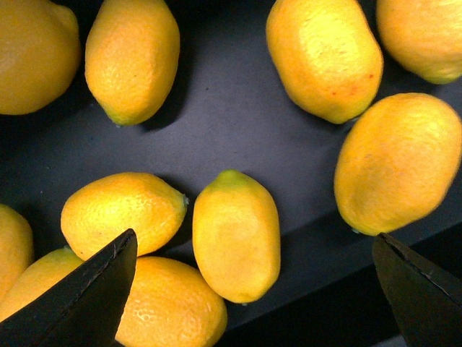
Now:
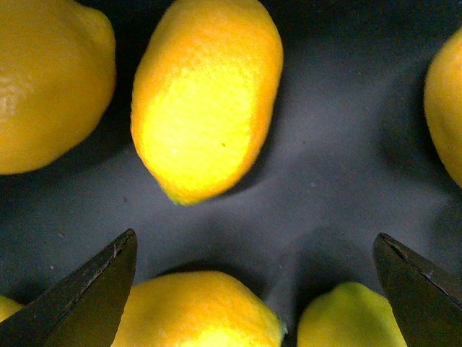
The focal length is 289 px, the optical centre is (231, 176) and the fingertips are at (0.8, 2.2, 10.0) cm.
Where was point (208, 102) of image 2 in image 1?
[123, 50]
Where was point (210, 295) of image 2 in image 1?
[136, 177]
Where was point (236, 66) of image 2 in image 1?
[138, 29]
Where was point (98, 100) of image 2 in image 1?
[67, 62]
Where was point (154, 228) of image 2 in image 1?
[111, 155]
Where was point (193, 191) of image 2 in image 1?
[122, 108]
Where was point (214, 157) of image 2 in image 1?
[130, 84]
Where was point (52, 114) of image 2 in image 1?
[37, 67]
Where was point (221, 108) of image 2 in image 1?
[131, 53]
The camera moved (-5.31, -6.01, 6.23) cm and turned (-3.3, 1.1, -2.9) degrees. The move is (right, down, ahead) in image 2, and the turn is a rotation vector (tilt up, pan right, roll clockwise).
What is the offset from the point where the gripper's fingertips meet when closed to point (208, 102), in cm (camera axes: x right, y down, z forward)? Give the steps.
In image 1: (123, 50)
Lens distortion: small
Corrected for the turn = (123, 50) rotated by (3.3, -1.1, 2.9) degrees = (121, 23)
Shift in x = 121 - 208 = -87 px
Pixels from centre = 121 - 231 = -110 px
Depth = (focal length * move right - pixels from centre * move ahead) / shift = (289 * (-5.31) - (-110) * 6.23) / (-87) = (-1534.59 - (-685.3)) / (-87) = -849.29 / (-87) = 9.8 cm
Right of the camera = (x - centre x) * depth / focal length = (208 - 231) * 9.8 / 289 = -0.8 cm
Down from the camera = (y - centre y) * depth / focal length = (102 - 176) * 9.8 / 289 = -2.5 cm
From the fingertips = (right, down, depth) - fingertips = (-0.8, -2.5, 9.8) - (0.8, 2.2, 10.0) = (-1.6, -4.7, -0.2) cm
Would the fingertips close on that exact spot? no
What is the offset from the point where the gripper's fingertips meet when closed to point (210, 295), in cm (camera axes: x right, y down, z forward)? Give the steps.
In image 1: (136, 177)
Lens distortion: small
Corrected for the turn = (136, 177) rotated by (3.3, -1.1, 2.9) degrees = (130, 155)
Shift in y = 155 - 295 = -140 px
Pixels from centre = 155 - 176 = -21 px
Depth = (focal length * move down - pixels from centre * move ahead) / shift = (289 * (-6.01) - (-21) * 6.23) / (-140) = (-1736.89 - (-130.83)) / (-140) = -1606.06 / (-140) = 11.5 cm
Right of the camera = (x - centre x) * depth / focal length = (210 - 231) * 11.5 / 289 = -0.8 cm
Down from the camera = (y - centre y) * depth / focal length = (295 - 176) * 11.5 / 289 = 4.7 cm
From the fingertips = (right, down, depth) - fingertips = (-0.8, 4.7, 11.5) - (0.8, 2.2, 10.0) = (-1.6, 2.5, 1.5) cm
Would the fingertips close on that exact spot? no
